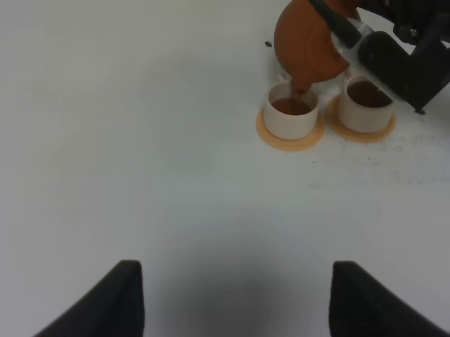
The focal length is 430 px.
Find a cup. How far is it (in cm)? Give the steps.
Pixel: (368, 116)
Edges: (343, 91), (385, 127)
Apparent size = sqrt((385 - 343)**2 + (127 - 91)**2) = 55 px
Real size ~ 5.8 cm
Distance = focal length * real size / apparent size = 430 * 5.8 / 55 = 45.3 cm
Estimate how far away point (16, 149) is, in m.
0.440
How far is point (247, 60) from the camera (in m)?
0.526
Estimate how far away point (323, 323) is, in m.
0.335
